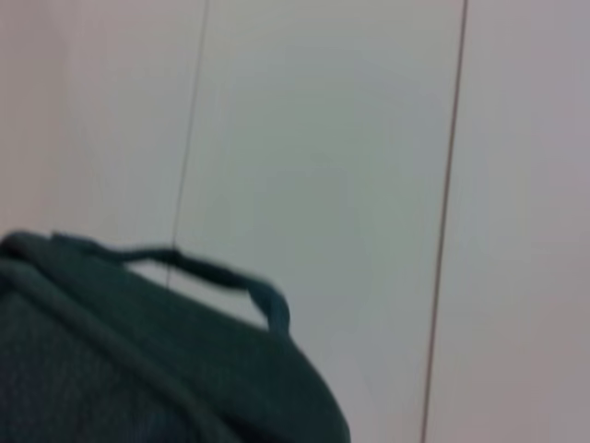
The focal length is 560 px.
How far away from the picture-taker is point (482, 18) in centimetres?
49.5

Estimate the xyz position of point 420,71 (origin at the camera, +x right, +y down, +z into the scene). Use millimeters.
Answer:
(112, -142, 526)

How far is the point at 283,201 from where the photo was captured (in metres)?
0.61

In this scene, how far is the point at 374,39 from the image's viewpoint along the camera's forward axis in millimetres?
560

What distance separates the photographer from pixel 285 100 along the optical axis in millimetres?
621

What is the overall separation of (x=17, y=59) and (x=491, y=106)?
848 millimetres

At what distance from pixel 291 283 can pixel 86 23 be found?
56.7 centimetres

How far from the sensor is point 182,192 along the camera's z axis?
0.71 metres

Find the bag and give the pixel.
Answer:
(137, 369)

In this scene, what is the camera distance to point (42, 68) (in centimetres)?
92.9

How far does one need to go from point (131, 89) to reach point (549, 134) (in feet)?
1.84

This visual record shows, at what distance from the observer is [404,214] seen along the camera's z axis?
52.0 centimetres

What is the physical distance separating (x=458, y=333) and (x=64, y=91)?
713 mm

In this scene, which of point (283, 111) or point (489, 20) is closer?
point (489, 20)

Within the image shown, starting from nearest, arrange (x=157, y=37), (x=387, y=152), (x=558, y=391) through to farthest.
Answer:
(x=558, y=391)
(x=387, y=152)
(x=157, y=37)

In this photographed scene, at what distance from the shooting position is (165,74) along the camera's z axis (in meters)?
0.75

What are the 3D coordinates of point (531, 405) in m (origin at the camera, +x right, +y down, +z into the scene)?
(0.178, 0.141, 0.436)

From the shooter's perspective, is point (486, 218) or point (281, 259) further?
point (281, 259)
